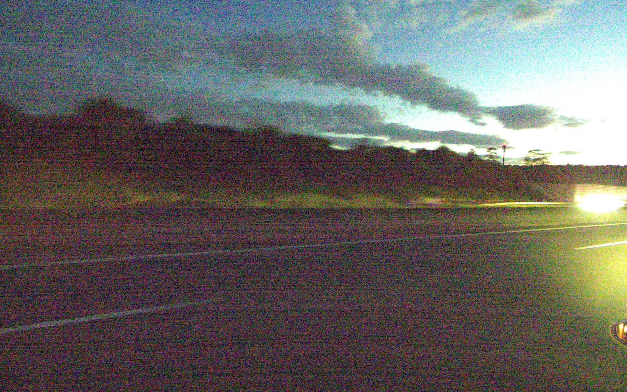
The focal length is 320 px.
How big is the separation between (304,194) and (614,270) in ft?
96.4

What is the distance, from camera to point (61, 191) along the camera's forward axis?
2451 cm

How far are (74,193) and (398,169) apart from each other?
37456 mm

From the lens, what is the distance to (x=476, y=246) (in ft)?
31.9

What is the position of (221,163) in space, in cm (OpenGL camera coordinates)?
(-969, 347, -3313)

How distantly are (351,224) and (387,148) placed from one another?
140 ft

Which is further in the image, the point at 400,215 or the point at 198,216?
the point at 400,215

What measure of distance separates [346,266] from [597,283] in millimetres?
4494

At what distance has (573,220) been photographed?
20.7 meters

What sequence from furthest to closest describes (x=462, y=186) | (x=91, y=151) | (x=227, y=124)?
1. (x=462, y=186)
2. (x=227, y=124)
3. (x=91, y=151)

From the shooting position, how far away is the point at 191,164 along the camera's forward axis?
104ft

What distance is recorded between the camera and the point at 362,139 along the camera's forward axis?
54.6 meters

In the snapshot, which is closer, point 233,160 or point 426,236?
point 426,236

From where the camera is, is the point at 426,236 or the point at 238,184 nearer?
the point at 426,236

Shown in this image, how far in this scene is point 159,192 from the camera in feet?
90.8

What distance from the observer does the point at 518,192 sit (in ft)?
202

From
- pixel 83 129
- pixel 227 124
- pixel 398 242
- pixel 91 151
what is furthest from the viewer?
pixel 227 124

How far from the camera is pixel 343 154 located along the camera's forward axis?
141 feet

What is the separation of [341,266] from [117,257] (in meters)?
4.83

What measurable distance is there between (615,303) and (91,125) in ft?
117

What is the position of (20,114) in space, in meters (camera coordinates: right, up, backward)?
(-25.61, 6.97, -27.86)

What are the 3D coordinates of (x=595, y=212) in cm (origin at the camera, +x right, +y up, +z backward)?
(1986, -95, -2284)

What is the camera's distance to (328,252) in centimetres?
812
